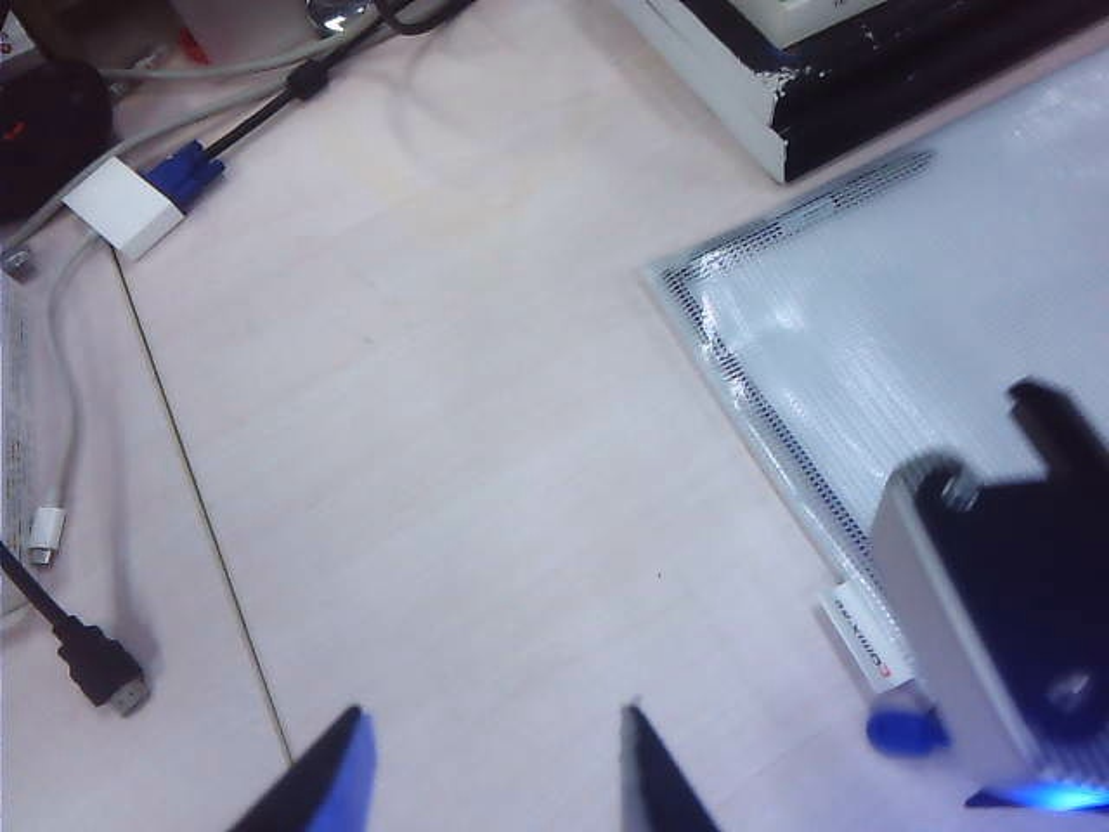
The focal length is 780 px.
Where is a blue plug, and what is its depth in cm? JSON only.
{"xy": [188, 174], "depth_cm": 44.4}
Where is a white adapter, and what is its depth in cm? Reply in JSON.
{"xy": [127, 207], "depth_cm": 43.5}
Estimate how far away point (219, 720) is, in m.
0.32
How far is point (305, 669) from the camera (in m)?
0.32
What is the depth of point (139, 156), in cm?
46.8
